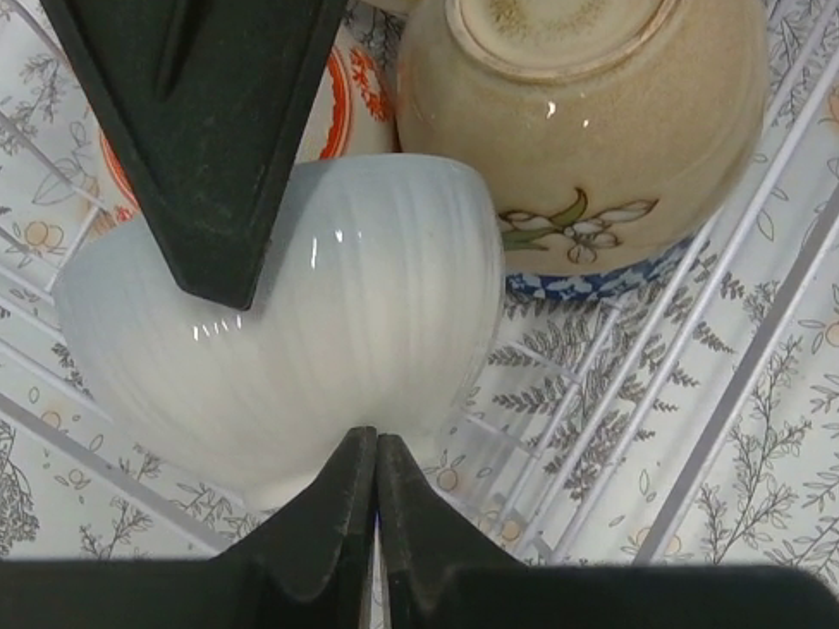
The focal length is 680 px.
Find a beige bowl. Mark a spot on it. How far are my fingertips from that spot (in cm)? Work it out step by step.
Where the fingertips would meet: at (375, 447), depth ≈ 14.9 cm
Beige bowl: at (592, 76), depth ≈ 16.6 cm
Forward = object depth - fingertip depth = 16.6 - 14.9 = 1.7 cm
Right of the fingertips ≈ 5.4 cm
Down from the fingertips ≈ -9.0 cm
Total distance = √(forward² + right² + down²) = √(1.7² + 5.4² + (-9.0)²) = 10.6 cm
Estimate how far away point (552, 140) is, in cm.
17.3
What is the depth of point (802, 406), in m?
0.25
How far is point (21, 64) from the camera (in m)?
0.29
